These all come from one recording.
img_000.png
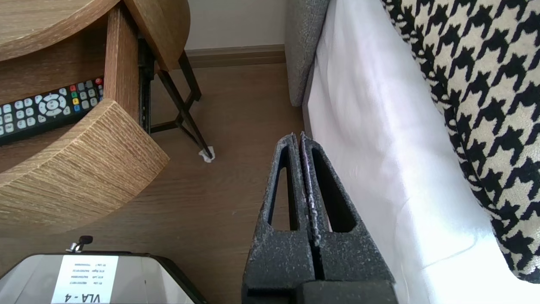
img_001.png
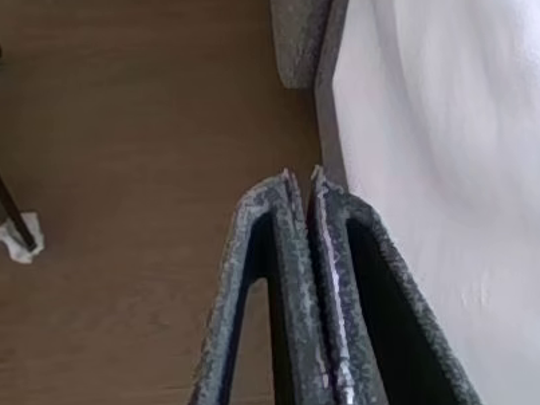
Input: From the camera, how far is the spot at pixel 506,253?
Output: It's about 32.0 centimeters away.
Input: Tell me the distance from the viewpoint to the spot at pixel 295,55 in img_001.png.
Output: 76.8 centimeters or so.
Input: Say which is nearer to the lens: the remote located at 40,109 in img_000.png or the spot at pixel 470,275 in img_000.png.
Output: The closer one is the spot at pixel 470,275 in img_000.png.
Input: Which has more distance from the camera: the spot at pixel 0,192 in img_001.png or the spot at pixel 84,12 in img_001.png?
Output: It's the spot at pixel 84,12 in img_001.png.
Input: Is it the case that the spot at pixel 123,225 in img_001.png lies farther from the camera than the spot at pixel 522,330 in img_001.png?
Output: yes
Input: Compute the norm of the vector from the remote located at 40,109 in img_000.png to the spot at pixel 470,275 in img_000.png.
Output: That's roughly 49.1 centimeters.
